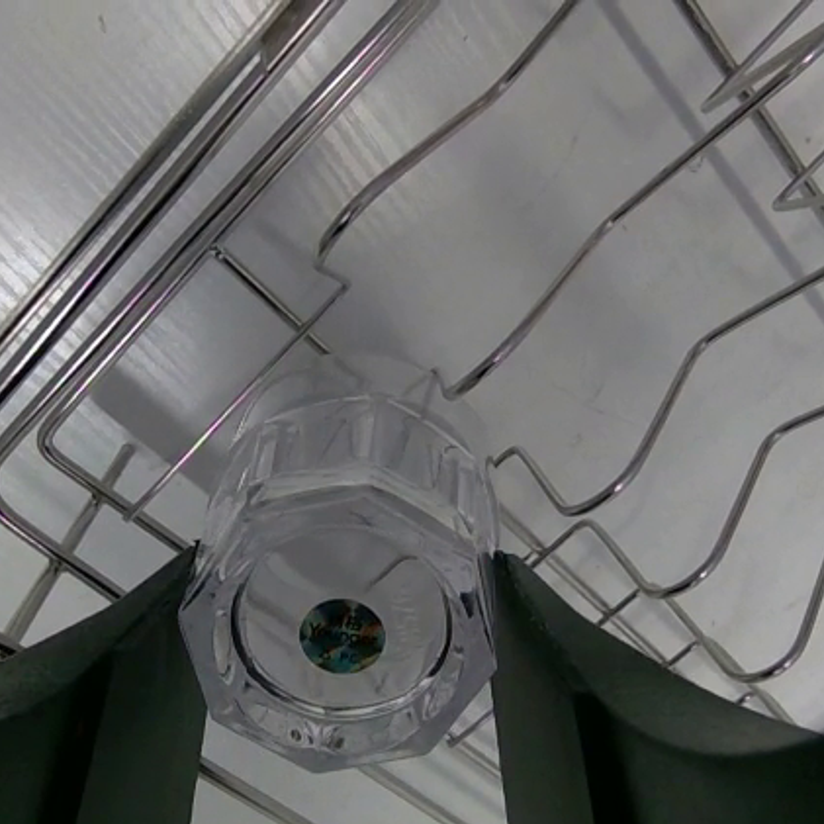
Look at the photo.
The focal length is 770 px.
How far is the dish rack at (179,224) beyond where the jaws currently end, along the gripper axis? Round it. Reply in plain English. The dish rack is 9 centimetres ahead.
How far do I shift left or right to line up with the dish rack? Round it. Reply in plain English. About 5 centimetres to the left, I think.
